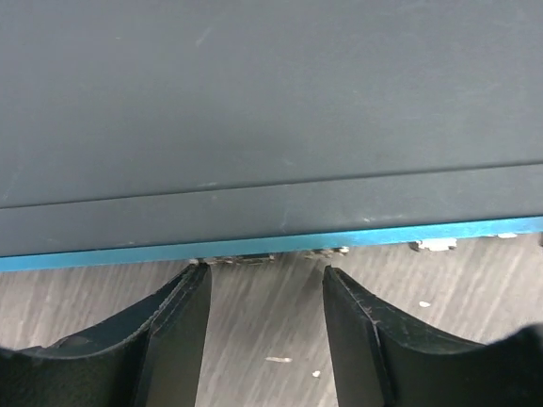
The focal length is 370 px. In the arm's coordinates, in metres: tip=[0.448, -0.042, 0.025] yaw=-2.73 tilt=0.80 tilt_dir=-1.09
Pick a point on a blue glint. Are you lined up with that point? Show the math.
Blue glint: at (465, 230)
Where the gripper would land if lowered vertically: (268, 268)
Gap right in the picture ≈ 0.064 m
Gap up in the picture ≈ 0.020 m
Picture right, in the arm's axes = (cos(yaw), sin(yaw)) = (cos(-2.73), sin(-2.73)) = (-0.916, -0.400)
Picture up, in the arm's axes = (-sin(yaw), cos(yaw)) = (0.400, -0.916)
Move = gap right × picture right + gap up × picture up = 0.064 × (-0.916, -0.400) + 0.020 × (0.400, -0.916) = (-0.051, -0.044) m
New position = tip + move = (0.448, -0.042) + (-0.051, -0.044) = (0.397, -0.086) m
Length of the move = √((-0.051)² + (-0.044)²) = 0.067 m
Lined up (within 0.02 m)? 0.067 ≥ 0.02, so no
